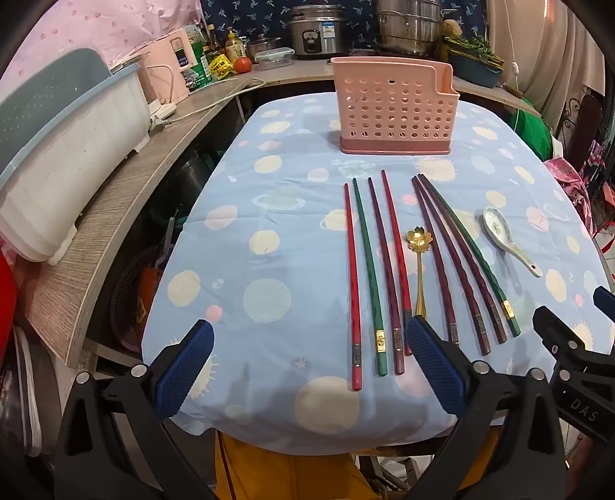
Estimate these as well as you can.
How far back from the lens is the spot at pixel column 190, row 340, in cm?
The depth is 8.5 centimetres.
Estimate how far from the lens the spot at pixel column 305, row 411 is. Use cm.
It's about 15.9 centimetres away.
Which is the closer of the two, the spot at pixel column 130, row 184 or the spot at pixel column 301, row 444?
Should be the spot at pixel column 301, row 444.
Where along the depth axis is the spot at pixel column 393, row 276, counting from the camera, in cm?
The camera is 21.5 centimetres from the spot at pixel column 393, row 276.
